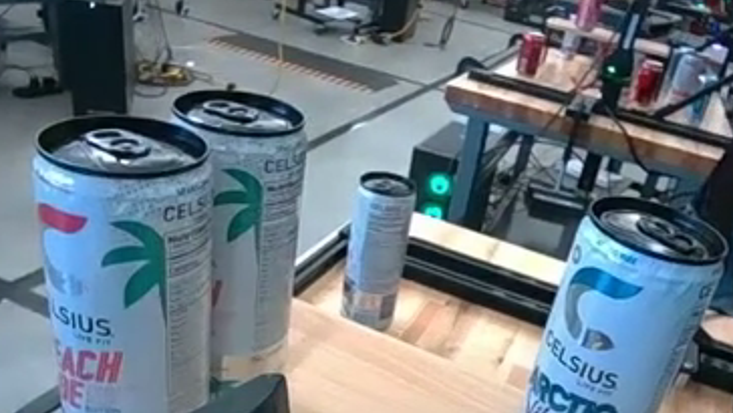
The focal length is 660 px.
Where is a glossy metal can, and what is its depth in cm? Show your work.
Location: (599, 373)
Edges: (537, 350), (665, 393)
Apparent span = sqrt((665 - 537)^2 + (393 - 350)^2) = 135 px
Physical span ≈ 5.4 cm
Distance = focal length * physical span / apparent span = 660 * 5.4 / 135 = 26.4 cm
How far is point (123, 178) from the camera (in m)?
0.206
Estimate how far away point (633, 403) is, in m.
0.259
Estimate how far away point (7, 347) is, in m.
1.753
